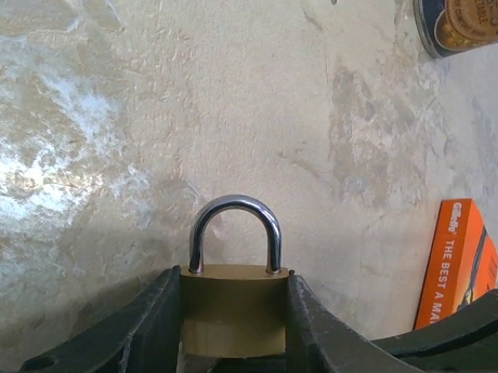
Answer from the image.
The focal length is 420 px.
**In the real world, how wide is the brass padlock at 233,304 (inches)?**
roughly 1.4 in

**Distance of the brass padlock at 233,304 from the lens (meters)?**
roughly 0.138 m

